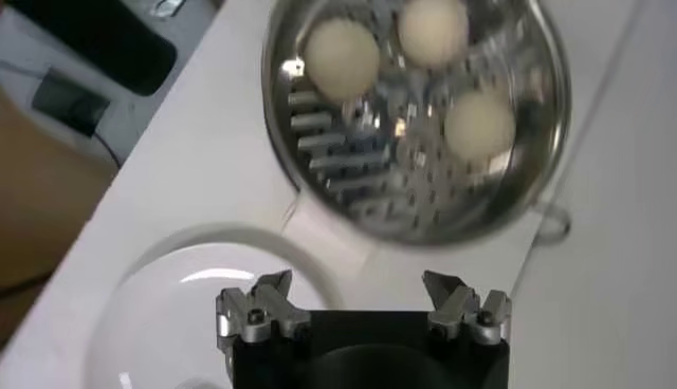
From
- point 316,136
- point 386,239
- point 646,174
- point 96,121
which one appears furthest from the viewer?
point 96,121

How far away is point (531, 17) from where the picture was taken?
348mm

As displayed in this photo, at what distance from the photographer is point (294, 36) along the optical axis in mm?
358

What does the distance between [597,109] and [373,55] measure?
49.0 cm

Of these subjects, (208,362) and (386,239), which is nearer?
(386,239)

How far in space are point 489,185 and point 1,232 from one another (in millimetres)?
1419

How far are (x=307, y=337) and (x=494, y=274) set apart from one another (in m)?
0.483

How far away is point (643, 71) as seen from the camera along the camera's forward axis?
1.842 feet

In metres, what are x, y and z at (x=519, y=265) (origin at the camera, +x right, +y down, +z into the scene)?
(0.285, 0.108, 0.560)

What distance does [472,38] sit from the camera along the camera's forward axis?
1.322ft

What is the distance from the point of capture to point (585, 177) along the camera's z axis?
558 mm

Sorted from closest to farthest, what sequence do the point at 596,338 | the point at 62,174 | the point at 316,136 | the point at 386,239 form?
the point at 386,239
the point at 316,136
the point at 596,338
the point at 62,174

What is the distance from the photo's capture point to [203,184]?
479mm

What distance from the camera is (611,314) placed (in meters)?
0.407

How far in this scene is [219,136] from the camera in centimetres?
48.6

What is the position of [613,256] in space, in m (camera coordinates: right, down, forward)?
(0.346, 0.074, 0.445)

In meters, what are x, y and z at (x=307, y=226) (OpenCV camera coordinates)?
(-0.031, 0.025, 0.308)

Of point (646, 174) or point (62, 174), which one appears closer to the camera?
point (646, 174)

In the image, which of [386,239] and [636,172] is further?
[636,172]

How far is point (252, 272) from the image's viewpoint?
0.469 m

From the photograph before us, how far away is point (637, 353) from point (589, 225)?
19.3 centimetres

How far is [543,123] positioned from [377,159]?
0.562ft

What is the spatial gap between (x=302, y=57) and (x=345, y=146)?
0.101 m
